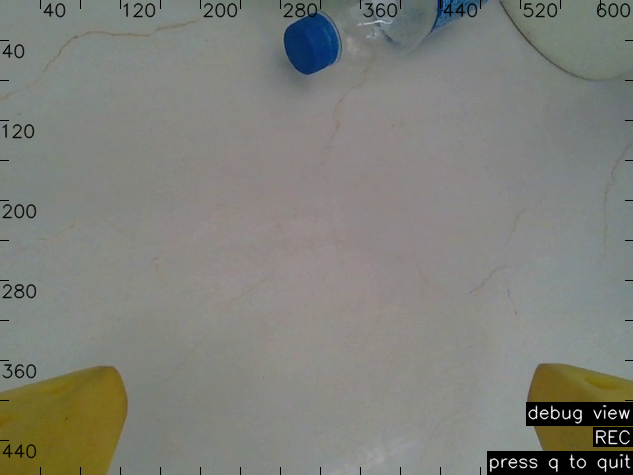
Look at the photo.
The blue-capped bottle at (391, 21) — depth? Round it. 27 centimeters.
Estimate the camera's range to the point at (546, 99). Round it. 36 centimeters.
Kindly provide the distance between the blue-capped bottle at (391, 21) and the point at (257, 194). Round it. 15 centimeters.
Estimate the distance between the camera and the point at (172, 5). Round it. 24 centimeters.
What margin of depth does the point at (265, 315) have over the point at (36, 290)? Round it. 4 centimeters.
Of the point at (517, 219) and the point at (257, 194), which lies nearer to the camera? The point at (257, 194).
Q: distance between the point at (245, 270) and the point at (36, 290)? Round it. 10 centimeters.
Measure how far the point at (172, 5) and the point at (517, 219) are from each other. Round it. 29 centimeters.
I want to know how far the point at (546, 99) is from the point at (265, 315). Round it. 32 centimeters.
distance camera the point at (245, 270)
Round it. 23 centimeters.
